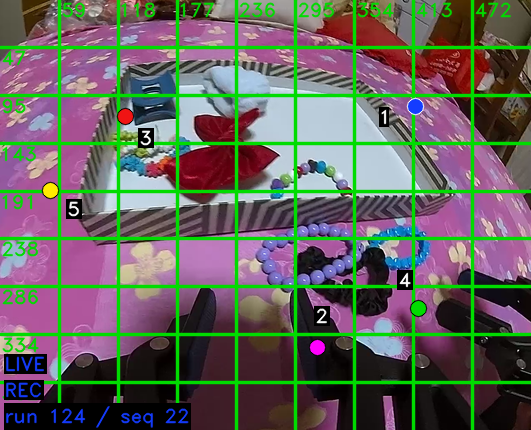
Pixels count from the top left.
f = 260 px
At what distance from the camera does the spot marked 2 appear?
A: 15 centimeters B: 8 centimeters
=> B: 8 centimeters
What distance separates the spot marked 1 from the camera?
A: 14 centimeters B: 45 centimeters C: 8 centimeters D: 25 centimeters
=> B: 45 centimeters
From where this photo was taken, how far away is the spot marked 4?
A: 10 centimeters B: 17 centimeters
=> B: 17 centimeters
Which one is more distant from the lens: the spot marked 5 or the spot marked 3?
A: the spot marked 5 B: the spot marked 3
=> B: the spot marked 3
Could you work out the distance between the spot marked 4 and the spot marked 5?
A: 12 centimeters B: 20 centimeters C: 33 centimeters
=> C: 33 centimeters
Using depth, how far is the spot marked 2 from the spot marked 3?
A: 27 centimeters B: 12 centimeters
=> A: 27 centimeters
